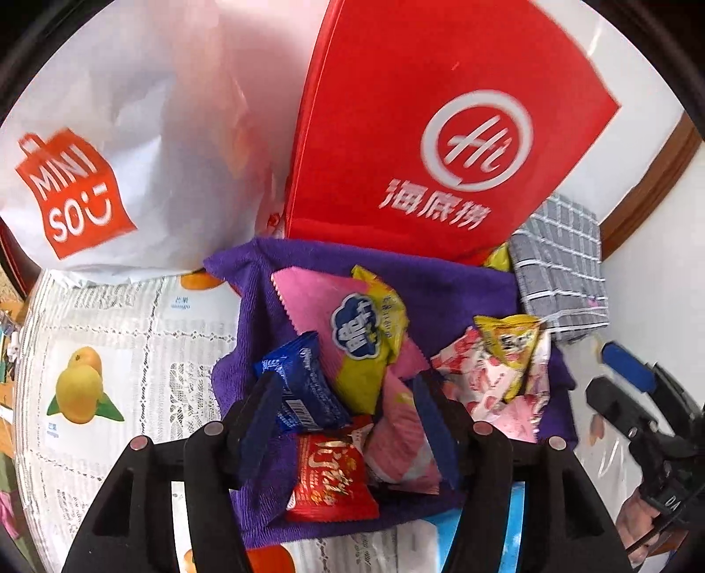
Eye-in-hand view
how much behind the surface at (302, 338) is the surface at (483, 234)
In cm, please. Tell me briefly. Looks like 7.8 cm.
Is the surface at (423, 407) more than 5 cm from where the picture was taken? Return a boolean. true
From the camera's point of view, which is nearer: the surface at (446, 180) or the surface at (423, 527)? Tell me briefly. Should be the surface at (423, 527).
How far apart are the surface at (446, 180) and the surface at (467, 111) in real space, point to point in cm? Tell me briefly. Somewhere around 5.9 cm.
Along the viewing direction, how far away is the surface at (467, 111) in cm? Tell me briefly. The depth is 11.9 cm.
Please verify whether the lens is less than 40 cm from the surface at (494, 385). Return a boolean. true
